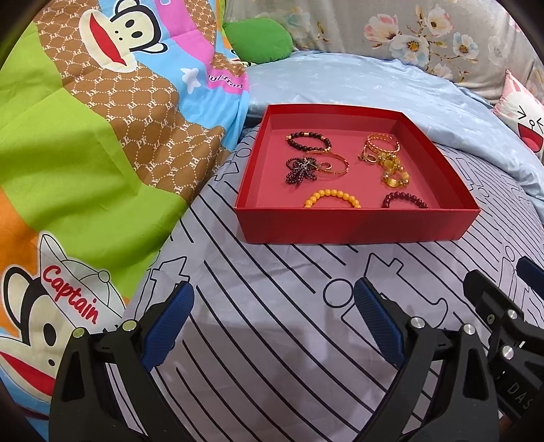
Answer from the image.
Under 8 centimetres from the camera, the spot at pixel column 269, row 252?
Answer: No
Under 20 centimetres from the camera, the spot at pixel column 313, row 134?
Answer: No
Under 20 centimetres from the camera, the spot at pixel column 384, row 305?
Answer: Yes
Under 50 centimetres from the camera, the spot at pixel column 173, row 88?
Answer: Yes
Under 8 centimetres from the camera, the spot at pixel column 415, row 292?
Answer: No
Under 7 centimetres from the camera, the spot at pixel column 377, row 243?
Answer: No
